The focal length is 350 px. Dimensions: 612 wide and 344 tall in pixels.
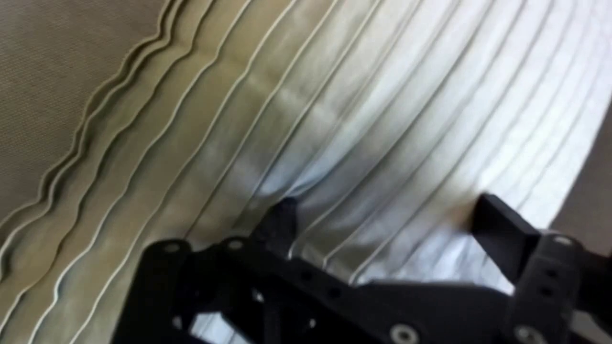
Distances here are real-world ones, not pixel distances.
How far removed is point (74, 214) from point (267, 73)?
0.094 m

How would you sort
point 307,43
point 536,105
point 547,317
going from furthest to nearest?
1. point 536,105
2. point 307,43
3. point 547,317

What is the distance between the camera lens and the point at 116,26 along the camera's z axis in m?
0.194

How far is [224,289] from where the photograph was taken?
114mm

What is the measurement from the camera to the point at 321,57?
5.24 inches

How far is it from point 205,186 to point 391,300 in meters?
0.085

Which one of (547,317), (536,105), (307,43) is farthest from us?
(536,105)

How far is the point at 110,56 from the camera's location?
19.6 cm

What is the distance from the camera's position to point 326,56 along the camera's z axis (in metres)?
0.133

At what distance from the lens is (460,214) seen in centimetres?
15.7

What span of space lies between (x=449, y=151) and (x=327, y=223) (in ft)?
0.200

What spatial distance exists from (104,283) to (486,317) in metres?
0.133

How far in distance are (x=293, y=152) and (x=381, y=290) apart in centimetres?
6.7

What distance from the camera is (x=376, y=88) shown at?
139mm

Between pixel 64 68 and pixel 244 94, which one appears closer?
pixel 244 94

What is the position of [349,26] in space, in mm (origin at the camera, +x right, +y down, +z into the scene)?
(16, -56, 134)

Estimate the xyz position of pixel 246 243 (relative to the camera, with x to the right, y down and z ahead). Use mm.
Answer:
(-20, 23, 112)

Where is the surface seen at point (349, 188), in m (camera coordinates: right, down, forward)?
(0.018, 0.007, 0.150)

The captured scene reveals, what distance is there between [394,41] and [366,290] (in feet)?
0.314

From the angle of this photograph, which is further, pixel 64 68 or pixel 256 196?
pixel 64 68

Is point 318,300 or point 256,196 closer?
point 318,300

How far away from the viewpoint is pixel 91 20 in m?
0.189

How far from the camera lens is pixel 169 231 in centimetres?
13.9
